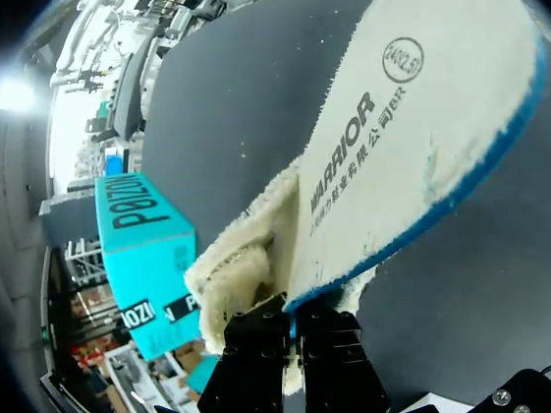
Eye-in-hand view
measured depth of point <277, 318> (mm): 80
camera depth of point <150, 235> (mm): 262
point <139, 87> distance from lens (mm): 782
